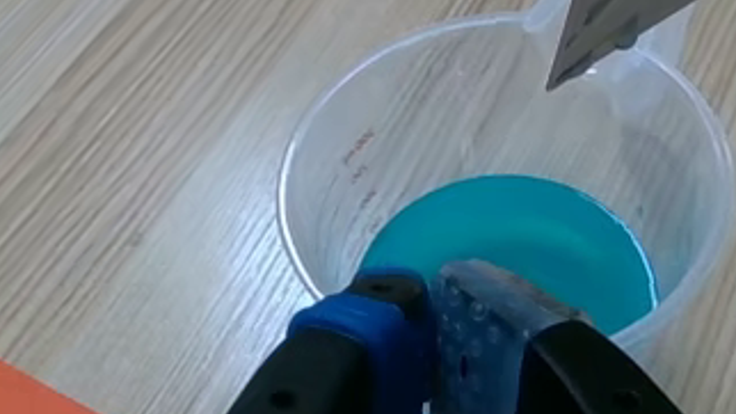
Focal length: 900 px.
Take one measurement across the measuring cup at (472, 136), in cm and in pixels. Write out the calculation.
Physical span ≈ 9.3 cm
Endpoints: (313, 106), (731, 185)
Apparent span = sqrt((731 - 313)^2 + (185 - 106)^2) = 425 px
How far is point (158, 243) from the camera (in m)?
0.307
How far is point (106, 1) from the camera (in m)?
0.379
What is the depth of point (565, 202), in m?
0.252
